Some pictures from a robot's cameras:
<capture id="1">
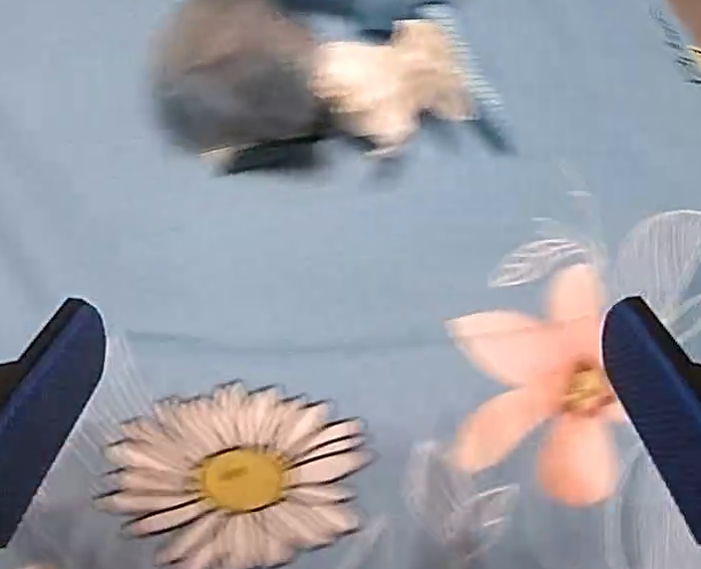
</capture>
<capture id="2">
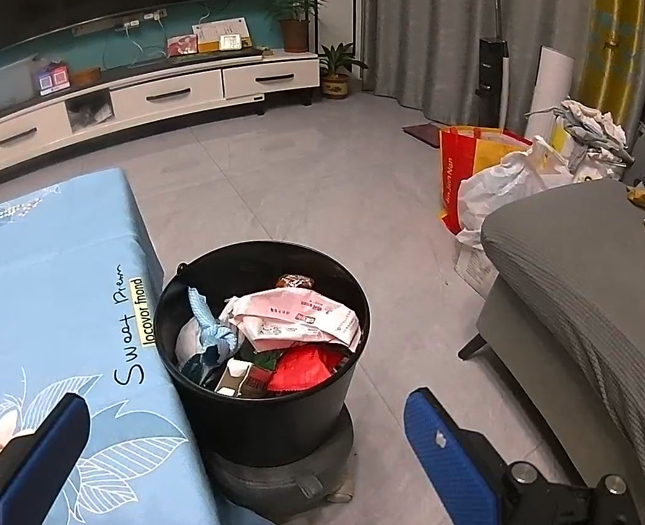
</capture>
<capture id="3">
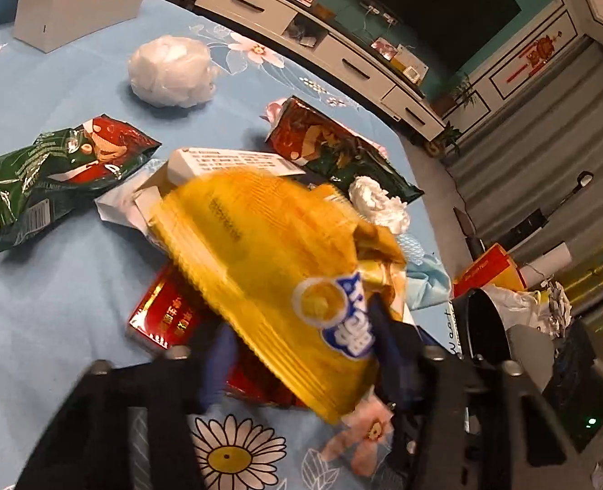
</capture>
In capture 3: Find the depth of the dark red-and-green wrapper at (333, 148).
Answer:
0.205 metres
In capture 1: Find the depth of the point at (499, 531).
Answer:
0.178 metres
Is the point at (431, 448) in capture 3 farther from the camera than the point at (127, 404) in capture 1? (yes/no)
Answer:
no
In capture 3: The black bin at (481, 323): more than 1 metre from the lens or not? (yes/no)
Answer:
no
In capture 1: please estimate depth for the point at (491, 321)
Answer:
0.212 metres
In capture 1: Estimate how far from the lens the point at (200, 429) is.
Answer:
0.175 metres
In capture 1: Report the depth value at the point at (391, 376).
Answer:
0.196 metres
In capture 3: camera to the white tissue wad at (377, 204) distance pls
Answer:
0.212 metres
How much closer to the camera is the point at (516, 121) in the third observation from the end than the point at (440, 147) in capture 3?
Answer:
2.004 metres
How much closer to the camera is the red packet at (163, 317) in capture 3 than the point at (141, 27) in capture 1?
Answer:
0.119 metres
